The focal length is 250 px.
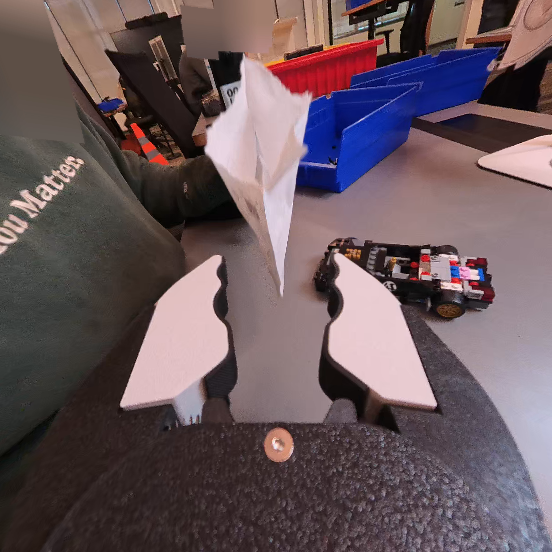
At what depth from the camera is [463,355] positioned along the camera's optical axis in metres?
0.195

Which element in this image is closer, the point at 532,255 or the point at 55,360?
the point at 55,360

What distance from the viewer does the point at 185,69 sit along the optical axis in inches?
92.63

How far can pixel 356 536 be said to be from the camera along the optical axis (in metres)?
0.039

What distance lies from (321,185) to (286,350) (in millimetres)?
319

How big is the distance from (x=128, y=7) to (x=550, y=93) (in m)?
7.159

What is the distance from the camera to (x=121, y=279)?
0.796 feet

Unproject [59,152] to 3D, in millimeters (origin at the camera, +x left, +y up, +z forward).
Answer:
(211, 120, 241)

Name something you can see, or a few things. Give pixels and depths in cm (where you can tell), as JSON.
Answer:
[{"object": "red bin", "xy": [328, 64], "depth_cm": 75.5}, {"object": "open blue bin", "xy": [359, 137], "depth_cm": 38.9}, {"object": "lego car", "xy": [408, 277]}, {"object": "grey table", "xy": [430, 207], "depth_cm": 34.5}]

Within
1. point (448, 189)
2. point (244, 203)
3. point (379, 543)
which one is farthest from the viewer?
point (448, 189)

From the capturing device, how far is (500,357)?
188 mm

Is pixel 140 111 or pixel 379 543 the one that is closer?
pixel 379 543

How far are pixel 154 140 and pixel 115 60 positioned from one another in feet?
13.599

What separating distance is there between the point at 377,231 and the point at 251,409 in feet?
0.865

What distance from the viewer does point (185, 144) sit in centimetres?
101.3

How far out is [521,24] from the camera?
11.38 inches

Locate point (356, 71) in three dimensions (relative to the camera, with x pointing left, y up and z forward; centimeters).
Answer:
(-25.7, 65.4, 77.6)

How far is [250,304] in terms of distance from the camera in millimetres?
283
